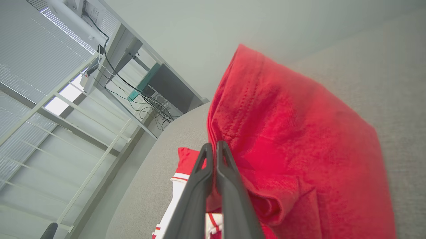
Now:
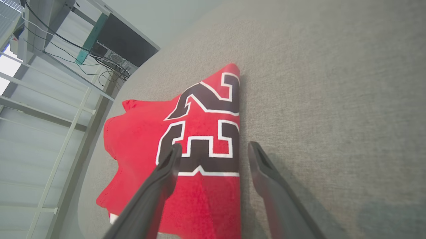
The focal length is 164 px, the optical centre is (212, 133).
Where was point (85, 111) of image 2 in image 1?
[122, 138]
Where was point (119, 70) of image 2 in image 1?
[160, 109]
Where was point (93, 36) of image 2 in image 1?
[146, 79]
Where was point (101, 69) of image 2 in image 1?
[144, 105]
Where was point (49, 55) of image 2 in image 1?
[108, 90]
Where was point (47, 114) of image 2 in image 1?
[90, 137]
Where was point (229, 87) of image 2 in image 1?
hidden
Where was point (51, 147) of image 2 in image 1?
[85, 166]
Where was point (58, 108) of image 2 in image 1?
[101, 132]
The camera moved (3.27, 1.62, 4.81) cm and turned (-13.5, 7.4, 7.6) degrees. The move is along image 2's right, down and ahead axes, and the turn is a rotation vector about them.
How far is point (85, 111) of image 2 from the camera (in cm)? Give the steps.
In image 1: (122, 138)
Lens distortion: small
Corrected for the turn = (122, 138) rotated by (13.5, -7.4, -7.6) degrees = (90, 112)
Disparity in x = 90 − 85 = 5 px, too small to triangulate
Depth by eye ≈ 185.6 cm
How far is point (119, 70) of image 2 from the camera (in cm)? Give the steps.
In image 1: (160, 109)
Lens distortion: small
Corrected for the turn = (160, 109) rotated by (13.5, -7.4, -7.6) degrees = (125, 75)
Disparity in x = 125 − 119 = 6 px, too small to triangulate
Depth by eye ≈ 128.2 cm
